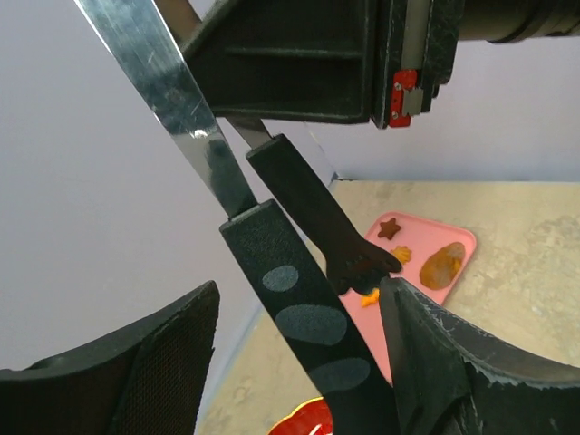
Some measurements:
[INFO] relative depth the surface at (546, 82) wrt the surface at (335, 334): 40.7 cm
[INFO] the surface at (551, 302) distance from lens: 52.1 cm
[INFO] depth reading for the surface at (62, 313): 60.7 cm
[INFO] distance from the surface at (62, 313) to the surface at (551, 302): 71.6 cm
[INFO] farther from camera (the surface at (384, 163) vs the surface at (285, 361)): The surface at (384, 163)
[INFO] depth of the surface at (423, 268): 66.6 cm
